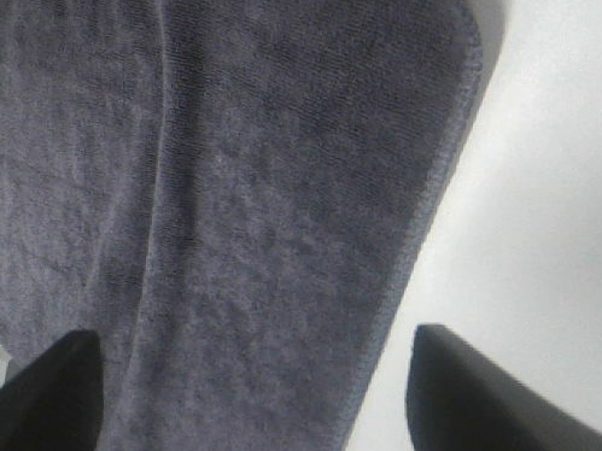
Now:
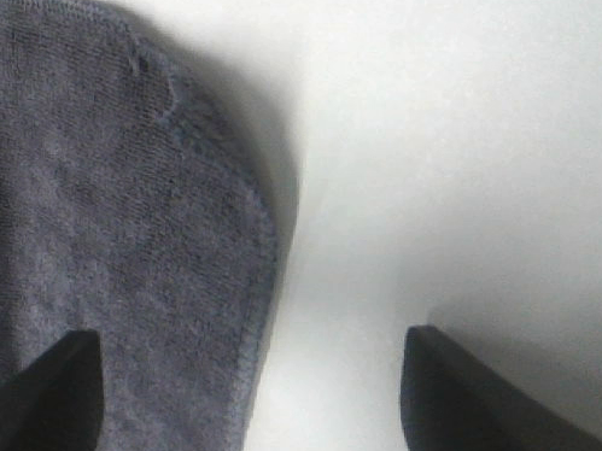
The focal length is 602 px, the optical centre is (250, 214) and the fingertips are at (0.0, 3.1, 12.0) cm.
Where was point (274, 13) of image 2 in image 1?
out of view
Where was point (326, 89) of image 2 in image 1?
out of view
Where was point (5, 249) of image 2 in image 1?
[195, 106]
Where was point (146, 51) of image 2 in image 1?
out of view
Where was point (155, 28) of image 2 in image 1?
out of view
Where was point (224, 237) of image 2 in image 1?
[424, 77]
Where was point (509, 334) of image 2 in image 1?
out of view
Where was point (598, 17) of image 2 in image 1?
out of view
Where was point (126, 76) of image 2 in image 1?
out of view
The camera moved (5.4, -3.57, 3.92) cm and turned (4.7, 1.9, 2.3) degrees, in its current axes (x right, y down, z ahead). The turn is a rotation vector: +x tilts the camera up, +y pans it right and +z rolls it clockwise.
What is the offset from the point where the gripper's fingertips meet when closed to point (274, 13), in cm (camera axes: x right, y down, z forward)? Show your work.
Match in image 1: out of view, so can't triangulate
Depth by eye ≈ 13.8 cm
Right of the camera = (x − centre x) × depth ÷ focal length = (274 − 250) × 13.8 ÷ 602 = 0.6 cm
Down from the camera = (y − centre y) × depth ÷ focal length = (13 − 214) × 13.8 ÷ 602 = -4.6 cm
From the fingertips = (right, down, depth) − fingertips = (0.6, -4.6, 13.8) − (0.0, 3.1, 12.0) = (0.6, -7.7, 1.8) cm
If I closed now, would that point be between the fingertips? no
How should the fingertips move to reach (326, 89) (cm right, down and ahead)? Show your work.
Match in image 1: out of view, so can't triangulate
Depth by eye ≈ 13.4 cm
Right of the camera = (x − centre x) × depth ÷ focal length = (326 − 250) × 13.4 ÷ 602 = 1.7 cm
Down from the camera = (y − centre y) × depth ÷ focal length = (89 − 214) × 13.4 ÷ 602 = -2.8 cm
From the fingertips = (right, down, depth) − fingertips = (1.7, -2.8, 13.4) − (0.0, 3.1, 12.0) = (1.7, -5.9, 1.4) cm
If I closed now, would that point be between the fingertips? no
